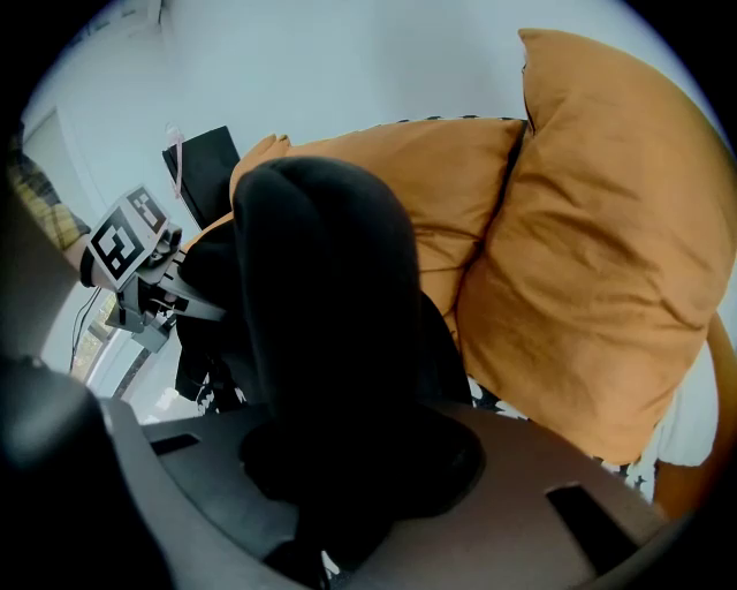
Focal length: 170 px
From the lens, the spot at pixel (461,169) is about 163 millimeters away.
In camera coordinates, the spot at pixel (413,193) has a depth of 198 millimeters.
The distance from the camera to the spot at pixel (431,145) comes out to 164 millimeters.
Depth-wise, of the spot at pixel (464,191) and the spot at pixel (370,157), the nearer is the spot at pixel (464,191).
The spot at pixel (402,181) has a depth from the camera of 199 millimeters.
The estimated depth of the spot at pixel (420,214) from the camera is 207 millimeters.
